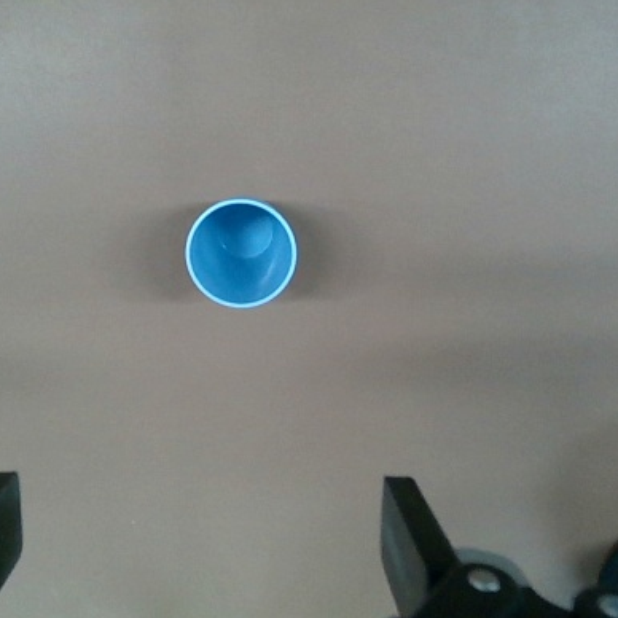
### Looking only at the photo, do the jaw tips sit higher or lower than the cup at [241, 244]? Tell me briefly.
In the photo, the jaw tips appear lower than the cup at [241, 244].

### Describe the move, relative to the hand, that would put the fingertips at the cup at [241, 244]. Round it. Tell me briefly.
Approximately 1 cm to the right, 4 cm up and 38 cm forward.

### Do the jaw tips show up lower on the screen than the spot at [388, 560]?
No.

